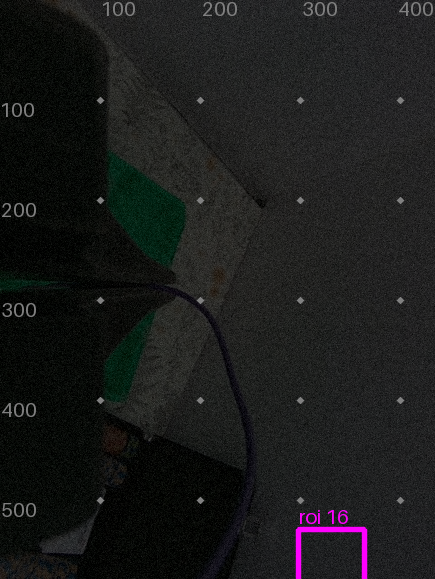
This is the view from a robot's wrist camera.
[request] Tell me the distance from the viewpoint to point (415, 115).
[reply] About 63.6 cm.
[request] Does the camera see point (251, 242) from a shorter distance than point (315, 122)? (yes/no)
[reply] No.
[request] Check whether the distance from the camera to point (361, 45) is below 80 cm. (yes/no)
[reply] Yes.
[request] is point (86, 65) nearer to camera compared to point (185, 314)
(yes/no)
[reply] Yes.
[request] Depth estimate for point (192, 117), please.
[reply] About 83.1 cm.
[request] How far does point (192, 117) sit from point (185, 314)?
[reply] About 46.7 cm.
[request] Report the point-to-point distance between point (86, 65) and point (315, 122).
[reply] About 79.1 cm.
